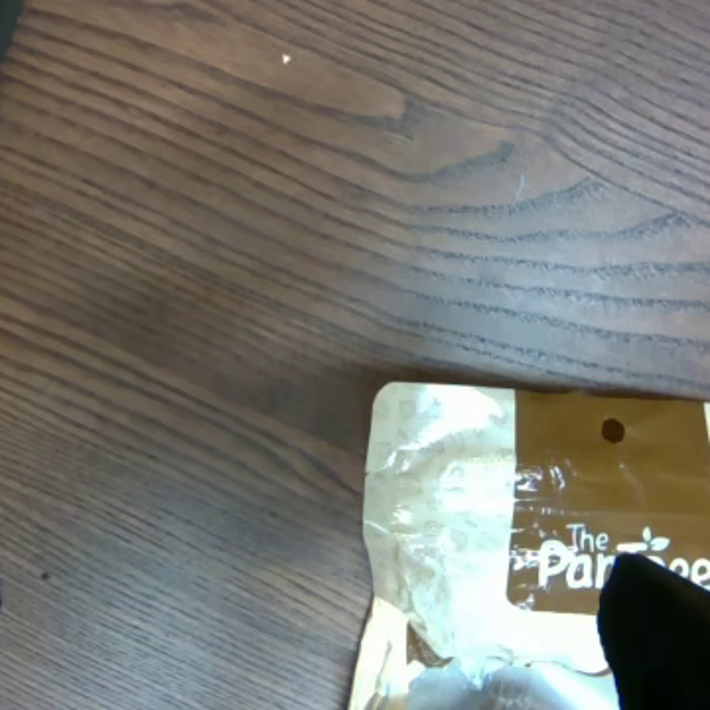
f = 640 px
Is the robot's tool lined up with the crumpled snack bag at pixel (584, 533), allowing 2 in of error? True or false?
false
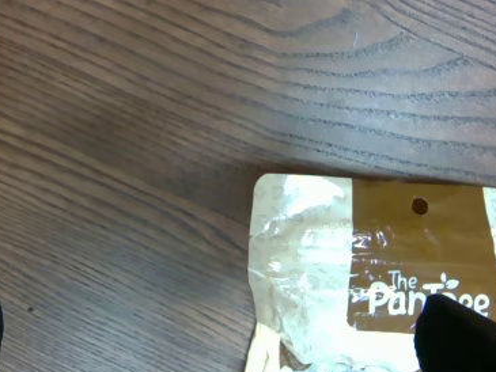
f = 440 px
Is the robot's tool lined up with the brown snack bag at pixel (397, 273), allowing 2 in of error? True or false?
false
